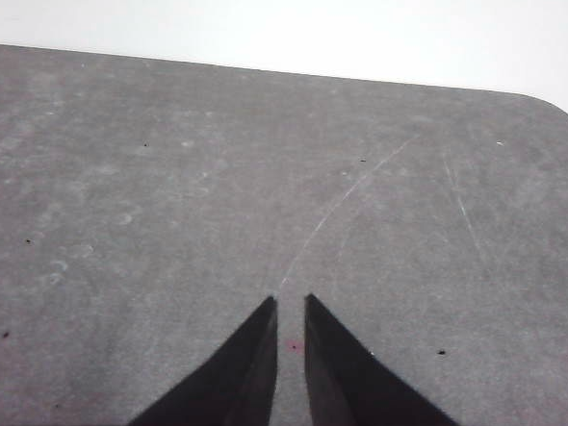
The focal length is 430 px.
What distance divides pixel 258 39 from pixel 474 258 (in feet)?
1.517

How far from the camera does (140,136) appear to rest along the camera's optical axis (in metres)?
0.452

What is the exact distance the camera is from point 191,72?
641 mm

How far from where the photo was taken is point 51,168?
1.254ft

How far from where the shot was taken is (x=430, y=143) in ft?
1.724

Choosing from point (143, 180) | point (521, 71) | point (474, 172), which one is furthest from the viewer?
point (521, 71)

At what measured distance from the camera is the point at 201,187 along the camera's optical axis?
387 millimetres

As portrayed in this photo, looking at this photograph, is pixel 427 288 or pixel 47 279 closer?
pixel 47 279

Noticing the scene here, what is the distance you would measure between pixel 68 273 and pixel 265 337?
9.12 inches

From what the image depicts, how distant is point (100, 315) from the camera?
0.259 m

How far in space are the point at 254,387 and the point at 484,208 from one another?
0.386 metres

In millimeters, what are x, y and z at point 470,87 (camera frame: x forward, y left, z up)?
(699, -301, 204)

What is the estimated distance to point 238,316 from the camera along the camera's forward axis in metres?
0.270

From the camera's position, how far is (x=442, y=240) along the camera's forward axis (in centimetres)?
36.2

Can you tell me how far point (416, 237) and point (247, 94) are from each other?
334 mm

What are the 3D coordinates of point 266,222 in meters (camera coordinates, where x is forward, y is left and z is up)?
(0.354, 0.015, -0.008)

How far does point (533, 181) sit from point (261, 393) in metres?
0.478

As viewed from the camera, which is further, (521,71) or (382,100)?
(521,71)

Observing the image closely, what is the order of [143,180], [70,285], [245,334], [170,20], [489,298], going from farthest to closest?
1. [170,20]
2. [143,180]
3. [489,298]
4. [70,285]
5. [245,334]

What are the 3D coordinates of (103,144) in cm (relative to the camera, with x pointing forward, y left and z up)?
(42.8, 17.6, 6.7)

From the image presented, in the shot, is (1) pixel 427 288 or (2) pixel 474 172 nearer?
(1) pixel 427 288

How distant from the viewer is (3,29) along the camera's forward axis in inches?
24.85

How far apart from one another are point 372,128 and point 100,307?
0.393 meters
